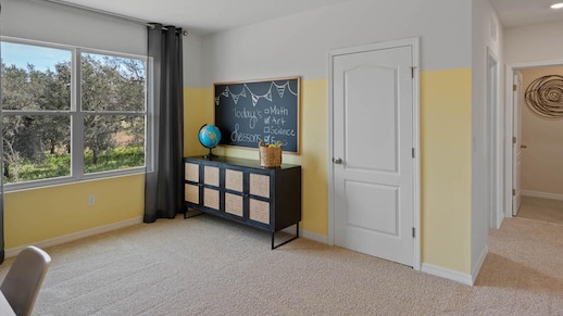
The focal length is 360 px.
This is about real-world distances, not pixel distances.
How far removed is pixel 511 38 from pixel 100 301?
4987mm

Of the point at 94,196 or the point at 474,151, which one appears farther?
the point at 94,196

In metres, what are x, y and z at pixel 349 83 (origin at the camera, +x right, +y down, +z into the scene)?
(0.65, -0.71, 3.36)

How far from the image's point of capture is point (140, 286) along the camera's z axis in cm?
287

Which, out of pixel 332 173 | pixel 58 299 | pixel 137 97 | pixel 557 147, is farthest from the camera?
pixel 557 147

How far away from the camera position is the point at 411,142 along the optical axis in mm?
2994

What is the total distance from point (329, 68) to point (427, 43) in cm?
96

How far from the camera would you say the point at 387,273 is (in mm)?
2960

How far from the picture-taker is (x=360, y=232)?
11.2 ft

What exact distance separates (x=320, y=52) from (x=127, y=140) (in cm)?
250

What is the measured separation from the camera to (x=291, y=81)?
152 inches

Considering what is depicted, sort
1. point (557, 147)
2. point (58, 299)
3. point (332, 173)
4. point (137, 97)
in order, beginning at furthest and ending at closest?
point (557, 147), point (137, 97), point (332, 173), point (58, 299)

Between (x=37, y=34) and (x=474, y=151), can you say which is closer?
(x=474, y=151)

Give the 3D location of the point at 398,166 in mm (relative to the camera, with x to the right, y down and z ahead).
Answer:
(1029, 76, 3101)

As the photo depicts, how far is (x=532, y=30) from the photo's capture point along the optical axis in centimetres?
403

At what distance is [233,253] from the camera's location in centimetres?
348

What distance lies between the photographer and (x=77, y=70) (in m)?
3.91

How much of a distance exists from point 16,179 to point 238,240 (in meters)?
2.19

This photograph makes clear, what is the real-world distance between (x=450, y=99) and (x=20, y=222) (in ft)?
13.3

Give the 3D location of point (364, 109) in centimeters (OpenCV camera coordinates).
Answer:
(77, -45, 327)

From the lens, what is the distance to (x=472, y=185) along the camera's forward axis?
107 inches

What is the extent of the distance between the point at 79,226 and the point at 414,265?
3.43m

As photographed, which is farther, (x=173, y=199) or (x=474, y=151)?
(x=173, y=199)
